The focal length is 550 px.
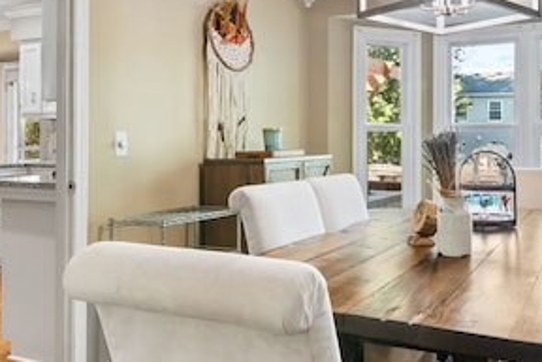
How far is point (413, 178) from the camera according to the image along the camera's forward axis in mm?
4626

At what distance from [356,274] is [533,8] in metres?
1.14

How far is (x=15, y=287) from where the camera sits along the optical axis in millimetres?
3214

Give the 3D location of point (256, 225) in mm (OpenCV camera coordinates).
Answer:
(-35, 159, 2144)

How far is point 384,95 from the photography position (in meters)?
4.62

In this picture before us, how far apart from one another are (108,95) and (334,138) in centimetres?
208

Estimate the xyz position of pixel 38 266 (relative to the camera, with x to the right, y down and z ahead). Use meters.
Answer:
(-1.14, 0.42, 3.12)

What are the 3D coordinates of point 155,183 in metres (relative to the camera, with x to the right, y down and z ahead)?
(-0.61, 0.00, 3.24)

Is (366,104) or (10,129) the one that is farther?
(10,129)

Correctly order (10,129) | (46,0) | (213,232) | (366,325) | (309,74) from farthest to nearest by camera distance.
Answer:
(10,129) → (309,74) → (213,232) → (46,0) → (366,325)

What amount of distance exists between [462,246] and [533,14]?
885 mm

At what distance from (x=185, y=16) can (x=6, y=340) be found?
6.62ft

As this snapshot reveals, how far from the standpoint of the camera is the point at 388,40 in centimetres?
455

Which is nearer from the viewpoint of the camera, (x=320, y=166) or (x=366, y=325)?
(x=366, y=325)

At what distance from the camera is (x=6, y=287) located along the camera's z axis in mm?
3252

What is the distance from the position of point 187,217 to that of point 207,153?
2.23 feet

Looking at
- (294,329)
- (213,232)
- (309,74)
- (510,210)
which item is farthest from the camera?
(309,74)

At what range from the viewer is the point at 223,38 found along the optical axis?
3.55 metres

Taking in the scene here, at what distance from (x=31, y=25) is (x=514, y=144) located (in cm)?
449

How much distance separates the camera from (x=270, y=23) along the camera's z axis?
4.10 m

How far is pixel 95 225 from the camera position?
291 cm

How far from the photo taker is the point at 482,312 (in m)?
1.23

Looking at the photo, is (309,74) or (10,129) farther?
(10,129)
